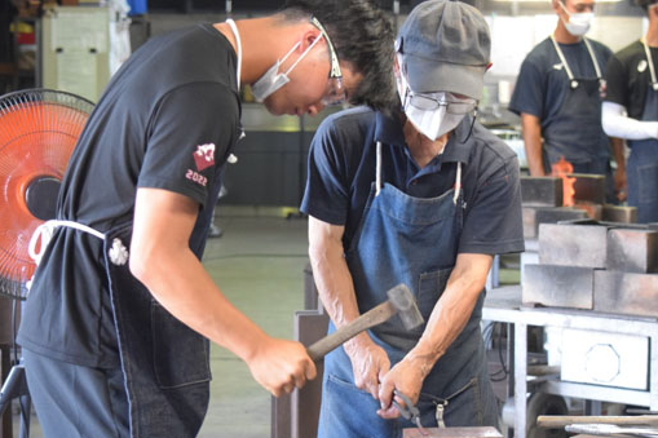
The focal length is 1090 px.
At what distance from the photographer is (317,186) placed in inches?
83.2

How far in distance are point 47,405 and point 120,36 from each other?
7991 millimetres

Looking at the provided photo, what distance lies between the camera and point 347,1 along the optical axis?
1.70 m

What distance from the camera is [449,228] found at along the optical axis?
2.14 m

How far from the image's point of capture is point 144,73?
1.59m

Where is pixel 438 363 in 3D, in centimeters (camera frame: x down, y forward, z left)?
(28, 214, -22)

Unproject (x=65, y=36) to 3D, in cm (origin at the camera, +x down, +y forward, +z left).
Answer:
(-151, 906, 218)

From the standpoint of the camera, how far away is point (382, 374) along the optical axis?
205cm

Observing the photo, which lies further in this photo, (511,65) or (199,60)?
(511,65)

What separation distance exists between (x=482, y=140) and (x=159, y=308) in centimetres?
80

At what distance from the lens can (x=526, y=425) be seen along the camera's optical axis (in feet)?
10.4

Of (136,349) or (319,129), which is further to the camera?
(319,129)

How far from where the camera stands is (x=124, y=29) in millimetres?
9519

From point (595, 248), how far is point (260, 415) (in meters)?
2.08

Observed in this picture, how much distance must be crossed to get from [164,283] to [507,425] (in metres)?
1.98

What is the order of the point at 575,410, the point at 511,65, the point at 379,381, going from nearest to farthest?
the point at 379,381 → the point at 575,410 → the point at 511,65

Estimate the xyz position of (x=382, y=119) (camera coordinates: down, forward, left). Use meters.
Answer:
(-0.19, 2.09, -0.10)

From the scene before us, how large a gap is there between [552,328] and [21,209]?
59.6 inches

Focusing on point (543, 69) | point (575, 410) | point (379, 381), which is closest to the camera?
point (379, 381)

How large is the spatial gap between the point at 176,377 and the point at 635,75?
3099mm

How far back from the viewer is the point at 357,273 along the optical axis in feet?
7.08

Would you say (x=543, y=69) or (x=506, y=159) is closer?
(x=506, y=159)

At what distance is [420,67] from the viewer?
2027 millimetres
